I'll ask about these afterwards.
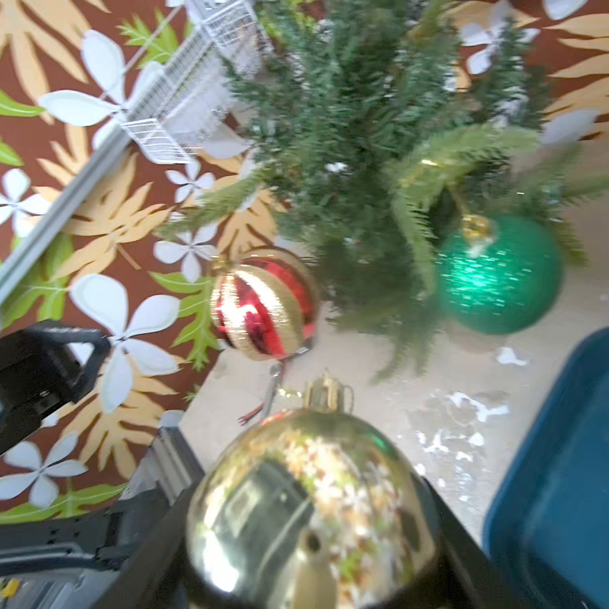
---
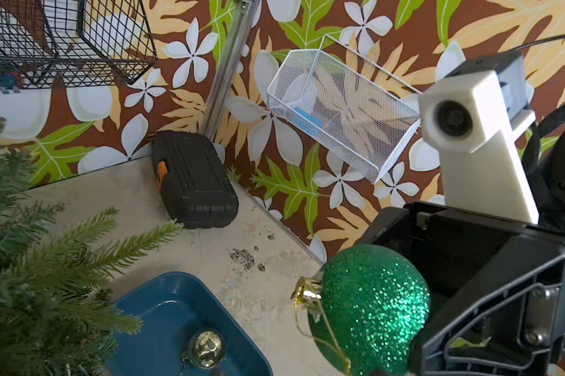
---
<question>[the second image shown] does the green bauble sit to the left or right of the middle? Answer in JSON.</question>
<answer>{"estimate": "right"}</answer>
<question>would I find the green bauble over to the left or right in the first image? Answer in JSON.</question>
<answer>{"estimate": "right"}</answer>
